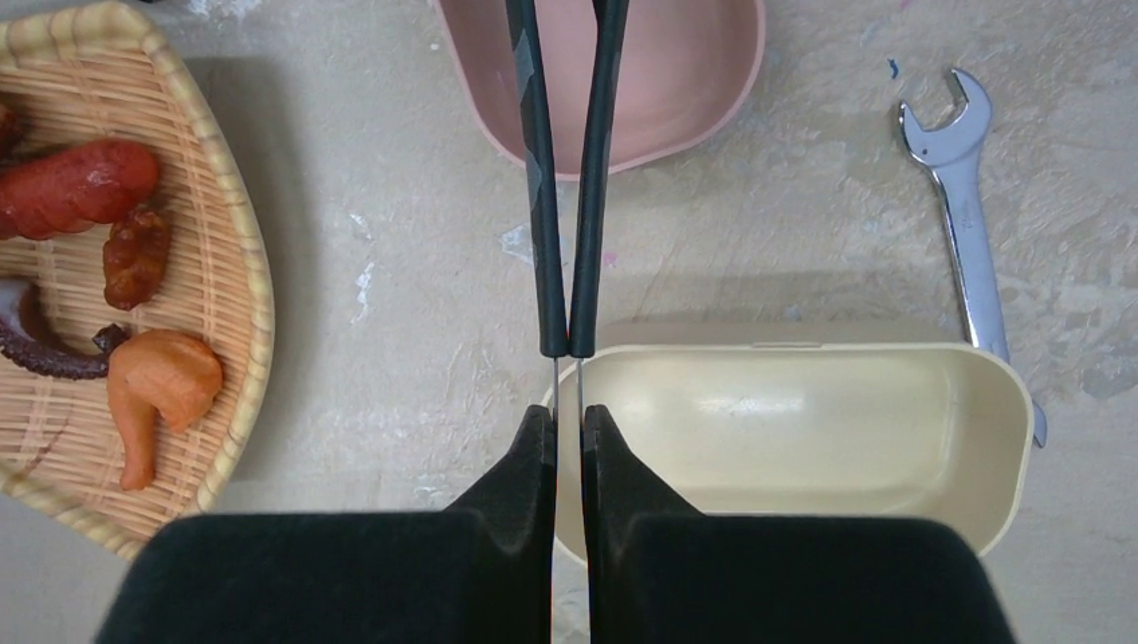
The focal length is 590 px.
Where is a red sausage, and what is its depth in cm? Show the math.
Position in the image: (73, 191)
Opposite edges: (66, 150), (86, 228)
Size in the image = sqrt((86 - 66)^2 + (228 - 150)^2) = 81 px
Actual size: about 2.9 cm
Depth = focal length * actual size / size in the image = 590 * 2.9 / 81 = 21.1 cm
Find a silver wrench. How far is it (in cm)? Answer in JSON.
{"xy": [946, 146], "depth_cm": 22.9}
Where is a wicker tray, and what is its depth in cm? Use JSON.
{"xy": [97, 81], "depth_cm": 21.9}
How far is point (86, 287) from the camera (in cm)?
26.2
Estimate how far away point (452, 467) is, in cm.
28.4
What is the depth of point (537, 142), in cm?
12.2
